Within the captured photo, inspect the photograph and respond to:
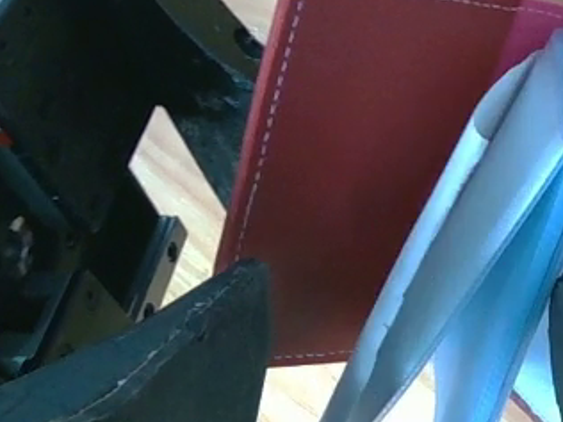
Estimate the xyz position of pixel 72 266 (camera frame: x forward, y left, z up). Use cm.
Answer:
(18.3, 4.5, -1.2)

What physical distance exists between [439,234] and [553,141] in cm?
3.0

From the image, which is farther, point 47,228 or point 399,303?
point 47,228

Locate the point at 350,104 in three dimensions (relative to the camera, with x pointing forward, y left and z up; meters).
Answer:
(0.153, -0.014, 0.021)

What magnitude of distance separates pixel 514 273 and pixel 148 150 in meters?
0.25

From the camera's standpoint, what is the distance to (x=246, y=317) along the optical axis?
5.29 inches

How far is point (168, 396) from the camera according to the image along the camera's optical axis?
0.323ft

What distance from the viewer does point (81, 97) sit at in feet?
0.58

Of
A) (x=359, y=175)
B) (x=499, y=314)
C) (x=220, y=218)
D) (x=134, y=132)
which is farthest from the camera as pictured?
(x=220, y=218)

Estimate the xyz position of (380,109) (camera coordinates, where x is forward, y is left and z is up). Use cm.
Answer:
(15.6, -2.1, 2.1)

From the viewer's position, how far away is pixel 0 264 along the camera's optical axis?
16.8 centimetres

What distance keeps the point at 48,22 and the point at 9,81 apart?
1.7 centimetres

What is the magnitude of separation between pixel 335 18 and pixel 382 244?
0.06 m

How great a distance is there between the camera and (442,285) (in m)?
0.14

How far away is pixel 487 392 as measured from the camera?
14.4 cm

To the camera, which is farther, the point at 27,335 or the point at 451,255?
the point at 27,335

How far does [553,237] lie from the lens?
0.412 feet

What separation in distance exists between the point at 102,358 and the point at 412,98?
0.277ft

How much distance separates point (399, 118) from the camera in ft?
0.52

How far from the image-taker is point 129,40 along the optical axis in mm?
187

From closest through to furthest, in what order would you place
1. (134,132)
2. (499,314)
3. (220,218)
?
(499,314) < (134,132) < (220,218)

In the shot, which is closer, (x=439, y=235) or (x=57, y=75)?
(x=439, y=235)

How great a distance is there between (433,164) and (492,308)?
0.04 meters
